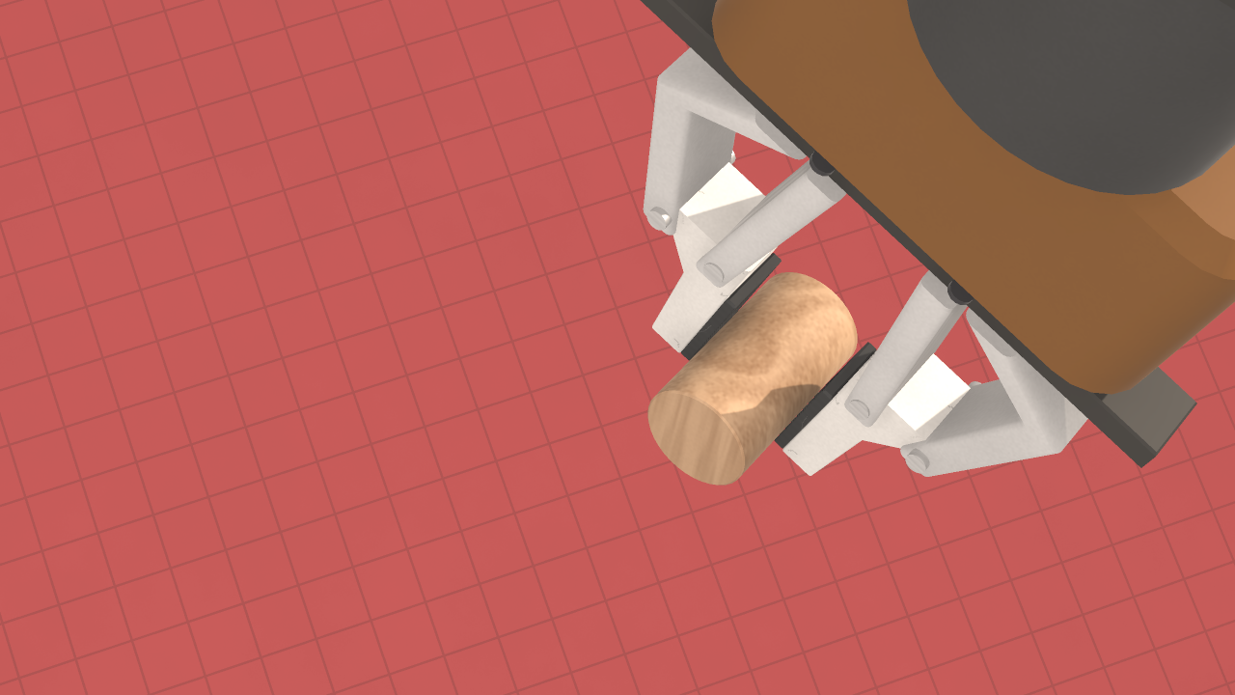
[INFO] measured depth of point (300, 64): 1546 mm
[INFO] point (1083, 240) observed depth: 465 mm
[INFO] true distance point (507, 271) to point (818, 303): 965 mm
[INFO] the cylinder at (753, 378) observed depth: 550 mm
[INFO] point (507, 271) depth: 1523 mm
